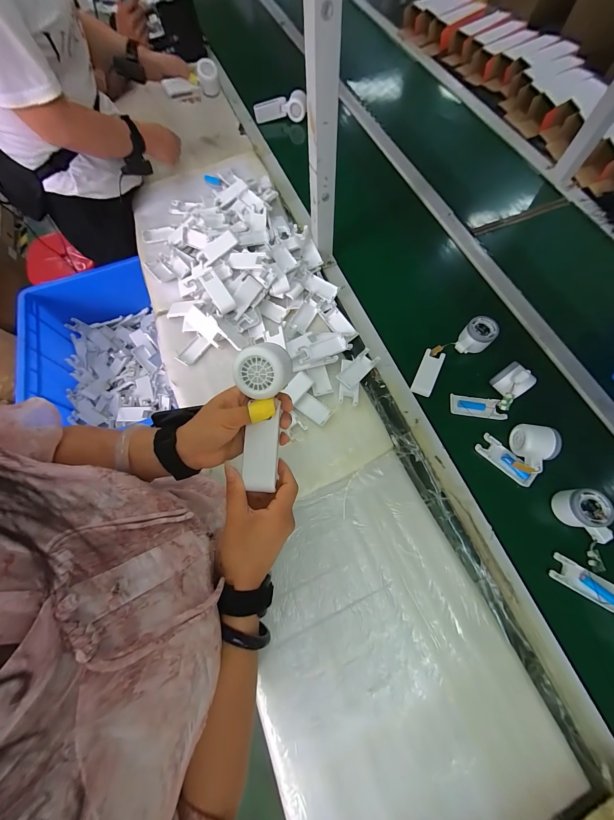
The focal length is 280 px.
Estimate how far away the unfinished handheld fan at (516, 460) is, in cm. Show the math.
Edge pixels: (485, 433), (539, 474)
Physical size ≈ 12.2 cm
Size in the image = √((539 - 485)² + (474 - 433)²) = 68 px
Distance = focal length · physical size / size in the image = 280 · 12.2 / 68 = 50.2 cm
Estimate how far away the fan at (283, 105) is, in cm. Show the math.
Edge pixels: (253, 107), (306, 106)
Physical size ≈ 16.9 cm
Size in the image = √((306 - 253)² + (107 - 106)²) = 53 px
Distance = focal length · physical size / size in the image = 280 · 16.9 / 53 = 89.3 cm
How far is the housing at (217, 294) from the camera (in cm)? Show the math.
Edge pixels: (204, 271), (230, 312)
Physical size ≈ 10.5 cm
Size in the image = √((230 - 204)² + (312 - 271)²) = 49 px
Distance = focal length · physical size / size in the image = 280 · 10.5 / 49 = 60.0 cm
